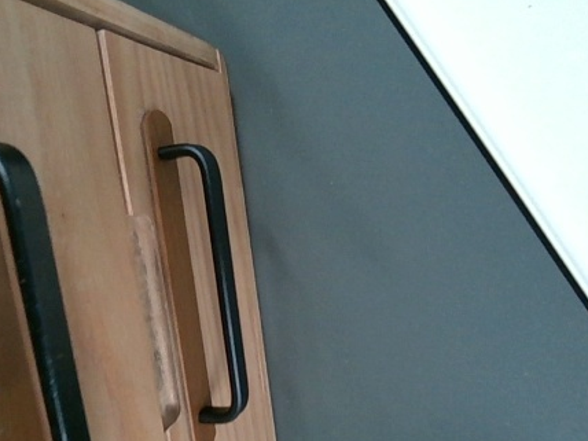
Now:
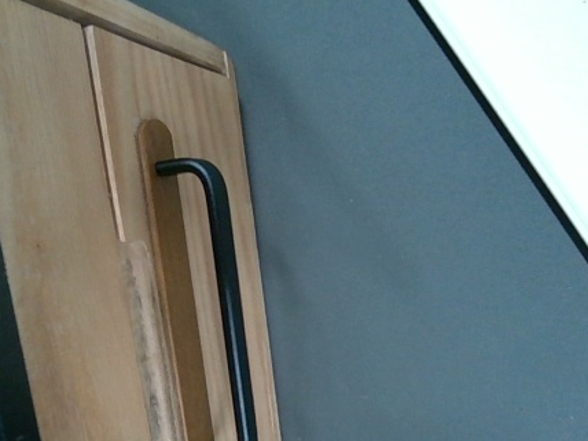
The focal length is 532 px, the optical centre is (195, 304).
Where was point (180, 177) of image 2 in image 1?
[179, 161]
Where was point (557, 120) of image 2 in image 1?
[510, 110]
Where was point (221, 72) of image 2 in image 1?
[214, 68]
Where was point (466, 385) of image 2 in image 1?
[435, 348]
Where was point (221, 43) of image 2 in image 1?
[214, 42]
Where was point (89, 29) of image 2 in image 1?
[102, 33]
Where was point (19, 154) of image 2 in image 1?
[47, 139]
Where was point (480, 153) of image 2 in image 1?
[444, 140]
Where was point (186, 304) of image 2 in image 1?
[184, 273]
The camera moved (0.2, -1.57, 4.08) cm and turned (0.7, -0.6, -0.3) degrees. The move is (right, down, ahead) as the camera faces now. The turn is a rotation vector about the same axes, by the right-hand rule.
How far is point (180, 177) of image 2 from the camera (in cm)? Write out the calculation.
Match in image 1: (179, 161)
Lens distortion: small
With the camera's turn undone = (179, 161) rotated by (-0.7, 0.6, 0.3) degrees = (185, 168)
Parallax in y = 168 - 177 = -9 px, too small to triangulate
Estimated depth: about 30.4 cm
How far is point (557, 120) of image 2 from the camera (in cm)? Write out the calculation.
Match in image 1: (510, 110)
Lens distortion: small
With the camera's turn undone = (510, 110) rotated by (-0.7, 0.6, 0.3) degrees = (517, 118)
Parallax in x = 517 - 557 = -40 px
Pixels from centre = 517 - 195 = 322 px
Depth = (focal length * move right - pixels from centre * move ahead) / parallax = (532 * 0.2 - 322 * 4.08) / (-40) = (106.4 - 1313.76) / (-40) = -1207.36 / (-40) = 30.2 cm
